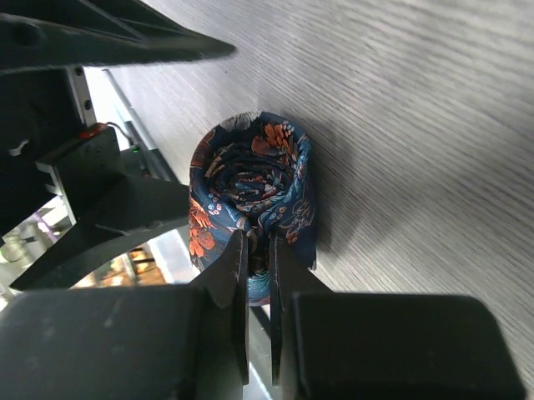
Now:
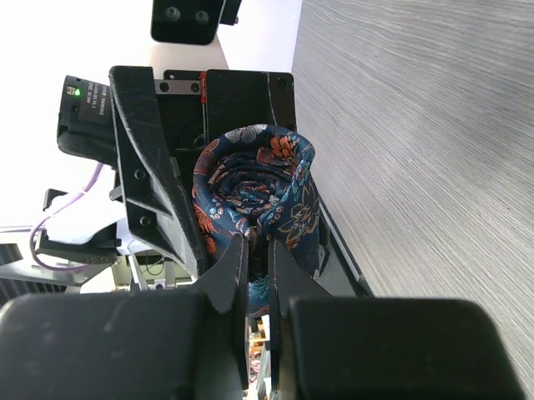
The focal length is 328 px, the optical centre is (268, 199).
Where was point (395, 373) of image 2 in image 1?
on the gripper
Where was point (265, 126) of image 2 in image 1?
moved
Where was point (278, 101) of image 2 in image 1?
moved
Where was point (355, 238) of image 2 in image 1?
[172, 158]
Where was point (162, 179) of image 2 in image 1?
moved
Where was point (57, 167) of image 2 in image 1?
out of view
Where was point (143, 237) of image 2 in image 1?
moved
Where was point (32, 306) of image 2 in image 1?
on the gripper
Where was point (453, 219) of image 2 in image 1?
[206, 104]
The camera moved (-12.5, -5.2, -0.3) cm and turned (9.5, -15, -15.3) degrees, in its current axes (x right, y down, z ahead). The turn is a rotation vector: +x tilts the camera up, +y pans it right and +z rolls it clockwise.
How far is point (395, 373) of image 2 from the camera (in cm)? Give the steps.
Match in image 1: it moves with the camera, so can't triangulate
Depth ≈ 2.9 cm
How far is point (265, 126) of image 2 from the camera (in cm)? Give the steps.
Match in image 1: it moved, so can't triangulate
Depth ≈ 17.2 cm
